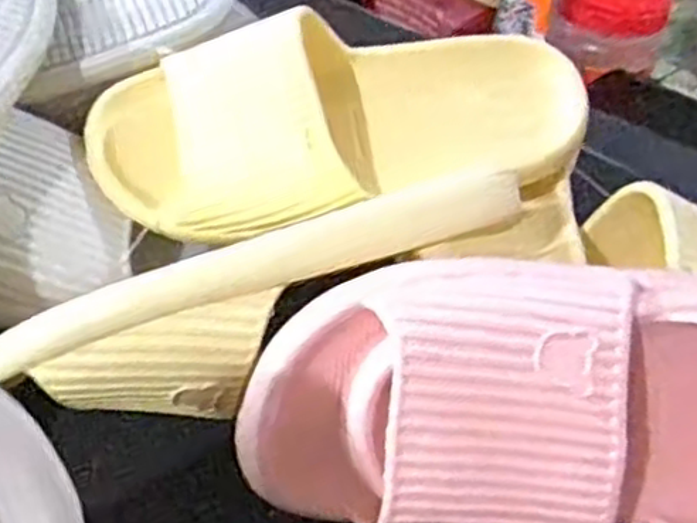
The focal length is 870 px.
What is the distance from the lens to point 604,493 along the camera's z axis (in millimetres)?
320

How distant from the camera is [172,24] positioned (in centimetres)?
47.0

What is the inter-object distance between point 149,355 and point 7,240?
0.416 ft

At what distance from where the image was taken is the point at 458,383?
0.319m

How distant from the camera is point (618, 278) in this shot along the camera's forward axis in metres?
0.348

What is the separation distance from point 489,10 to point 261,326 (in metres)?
0.519

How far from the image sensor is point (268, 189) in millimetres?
431

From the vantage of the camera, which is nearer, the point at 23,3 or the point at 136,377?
the point at 136,377

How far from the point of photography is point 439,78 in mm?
474

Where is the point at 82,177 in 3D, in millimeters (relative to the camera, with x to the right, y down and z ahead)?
(-139, -44, 445)

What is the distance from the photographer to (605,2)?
77.7cm

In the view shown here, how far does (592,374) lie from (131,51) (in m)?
0.292

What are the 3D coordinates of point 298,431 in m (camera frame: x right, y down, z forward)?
(-0.020, 0.066, 0.339)

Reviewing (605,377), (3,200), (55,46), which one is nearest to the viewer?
(605,377)

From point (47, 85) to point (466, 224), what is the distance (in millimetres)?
241

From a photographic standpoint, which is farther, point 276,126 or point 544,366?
point 276,126

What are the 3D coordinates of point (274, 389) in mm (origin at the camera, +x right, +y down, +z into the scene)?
(-28, 48, 326)

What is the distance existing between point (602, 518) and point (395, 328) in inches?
3.86

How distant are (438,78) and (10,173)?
0.229 m

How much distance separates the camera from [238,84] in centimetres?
42.8

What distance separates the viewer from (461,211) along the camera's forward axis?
14.66 inches

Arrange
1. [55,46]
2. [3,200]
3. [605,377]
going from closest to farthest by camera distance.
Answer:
[605,377], [3,200], [55,46]

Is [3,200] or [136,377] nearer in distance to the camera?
[136,377]
